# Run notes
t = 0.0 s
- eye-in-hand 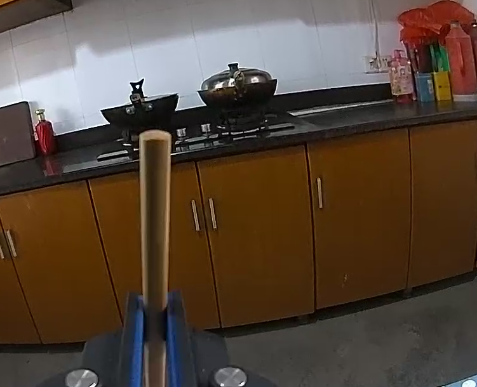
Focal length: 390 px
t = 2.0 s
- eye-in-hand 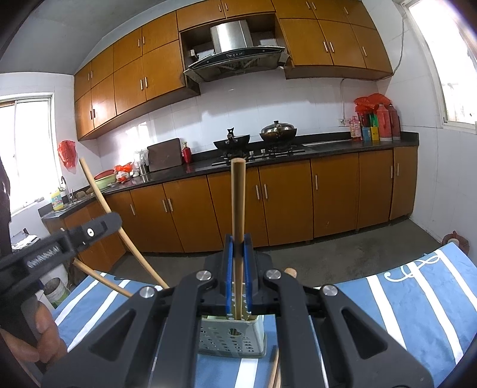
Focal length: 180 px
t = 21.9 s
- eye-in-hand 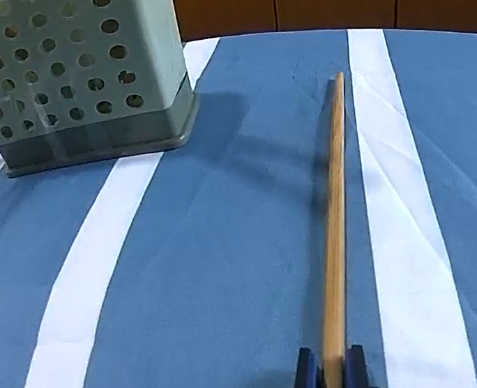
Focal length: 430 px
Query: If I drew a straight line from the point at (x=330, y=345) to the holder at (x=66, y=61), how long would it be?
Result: 0.18 meters
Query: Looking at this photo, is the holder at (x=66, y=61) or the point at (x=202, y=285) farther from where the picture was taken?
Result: the holder at (x=66, y=61)
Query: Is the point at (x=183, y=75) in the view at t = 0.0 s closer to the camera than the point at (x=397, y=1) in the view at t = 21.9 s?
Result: nope
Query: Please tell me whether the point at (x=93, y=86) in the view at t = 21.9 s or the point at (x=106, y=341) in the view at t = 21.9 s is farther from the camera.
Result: the point at (x=93, y=86) in the view at t = 21.9 s
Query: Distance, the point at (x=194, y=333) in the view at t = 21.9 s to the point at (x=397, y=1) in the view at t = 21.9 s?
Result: 1.36 meters
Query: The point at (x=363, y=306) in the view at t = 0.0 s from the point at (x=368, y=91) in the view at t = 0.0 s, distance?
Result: 1.03 meters
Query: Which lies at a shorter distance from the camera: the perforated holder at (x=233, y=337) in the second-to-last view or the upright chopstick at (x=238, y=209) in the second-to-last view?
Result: the upright chopstick
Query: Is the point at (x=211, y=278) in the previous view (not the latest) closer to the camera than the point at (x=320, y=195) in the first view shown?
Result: yep
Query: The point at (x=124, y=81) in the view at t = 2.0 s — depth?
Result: 1.32 meters
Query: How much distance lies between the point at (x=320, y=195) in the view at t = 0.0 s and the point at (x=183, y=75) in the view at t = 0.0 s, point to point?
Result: 0.87 meters
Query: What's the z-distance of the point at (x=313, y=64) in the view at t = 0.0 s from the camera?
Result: 1.82 meters
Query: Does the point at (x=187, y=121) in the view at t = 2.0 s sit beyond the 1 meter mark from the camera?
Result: yep
